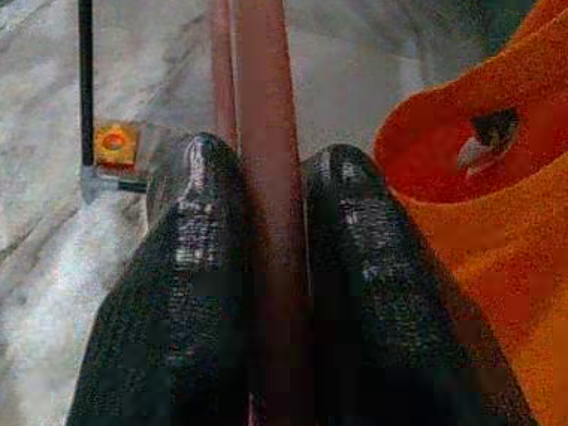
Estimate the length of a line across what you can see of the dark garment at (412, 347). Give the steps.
Physical size ≈ 2.1 cm
Edge pixels: (316, 395), (478, 315)
Size in pixels = √((478 − 316)² + (395 − 315)²) = 181 px
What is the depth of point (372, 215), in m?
0.071
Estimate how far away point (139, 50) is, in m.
1.027
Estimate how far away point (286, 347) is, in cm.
7.5
